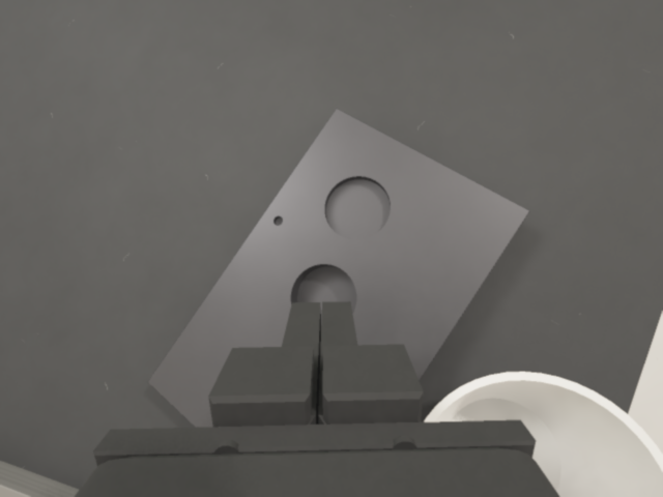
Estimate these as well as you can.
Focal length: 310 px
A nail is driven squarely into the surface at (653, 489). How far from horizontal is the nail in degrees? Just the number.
21
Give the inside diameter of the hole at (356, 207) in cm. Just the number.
3.7
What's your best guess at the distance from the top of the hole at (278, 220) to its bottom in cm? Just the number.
0.4
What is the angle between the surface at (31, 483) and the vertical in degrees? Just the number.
0
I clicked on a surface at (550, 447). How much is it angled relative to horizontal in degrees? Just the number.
0
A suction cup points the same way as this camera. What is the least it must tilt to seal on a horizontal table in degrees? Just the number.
14
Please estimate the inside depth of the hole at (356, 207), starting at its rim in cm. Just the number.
0.5
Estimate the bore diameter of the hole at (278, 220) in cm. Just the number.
0.6
